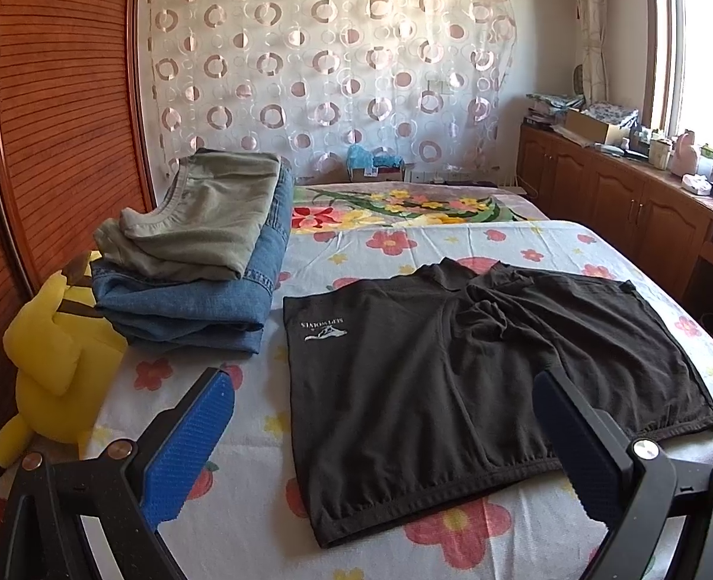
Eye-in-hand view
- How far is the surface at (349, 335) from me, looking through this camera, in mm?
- 351 millimeters.
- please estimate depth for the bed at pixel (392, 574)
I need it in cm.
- 17.1 centimeters.
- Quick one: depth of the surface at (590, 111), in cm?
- 163.4 centimeters.
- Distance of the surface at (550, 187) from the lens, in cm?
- 192.5 centimeters.
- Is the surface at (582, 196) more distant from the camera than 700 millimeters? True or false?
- True.
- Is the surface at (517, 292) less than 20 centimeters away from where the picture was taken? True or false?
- False.
